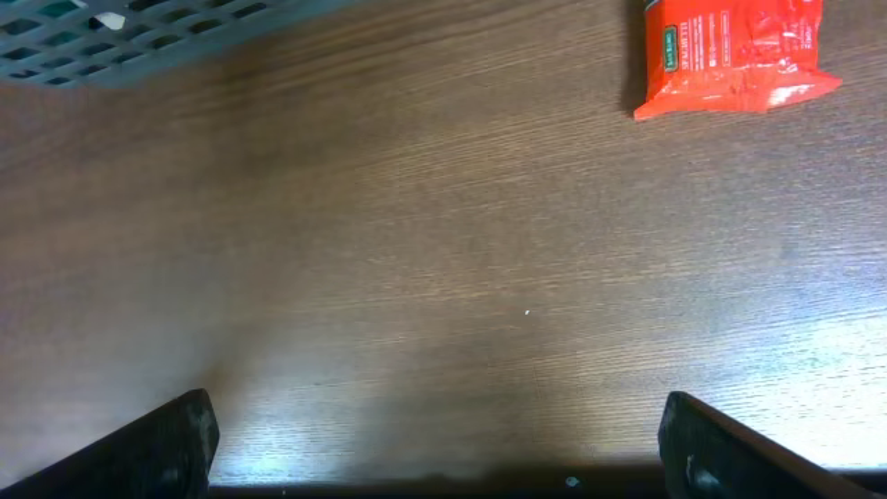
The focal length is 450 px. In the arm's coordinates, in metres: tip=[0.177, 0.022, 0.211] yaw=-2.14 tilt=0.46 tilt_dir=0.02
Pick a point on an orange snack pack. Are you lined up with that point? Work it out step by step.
Orange snack pack: pixel (731, 47)
Where the gripper would land: (527, 285)
Error right in the picture ≈ 0.109 m
Error up in the picture ≈ 0.136 m
Picture right, in the arm's axes = (cos(yaw), sin(yaw)) = (cos(-2.14), sin(-2.14)) = (-0.539, -0.842)
Picture up, in the arm's axes = (-sin(yaw), cos(yaw)) = (0.842, -0.539)
Move = error right × picture right + error up × picture up = 0.109 × (-0.539, -0.842) + 0.136 × (0.842, -0.539) = (0.056, -0.165) m
Target = tip + move = (0.177, 0.022) + (0.056, -0.165) = (0.233, -0.143) m
Length of the move = √(0.056² + (-0.165)²) = 0.174 m
Lined up (within 0.02 m)? 0.174 ≥ 0.02, so no
